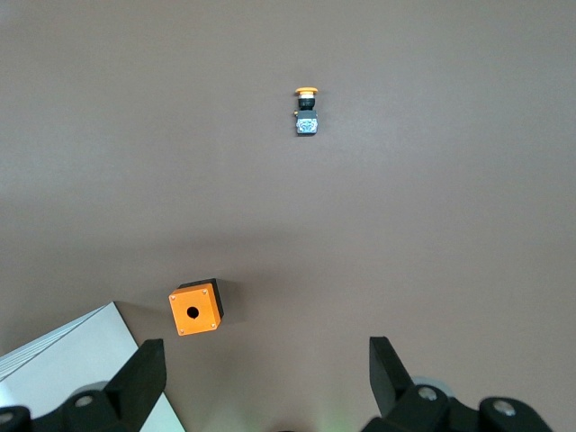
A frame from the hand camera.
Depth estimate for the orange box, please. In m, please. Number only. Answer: 0.610
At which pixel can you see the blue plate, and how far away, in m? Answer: not in view
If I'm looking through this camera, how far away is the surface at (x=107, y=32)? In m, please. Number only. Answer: 0.616
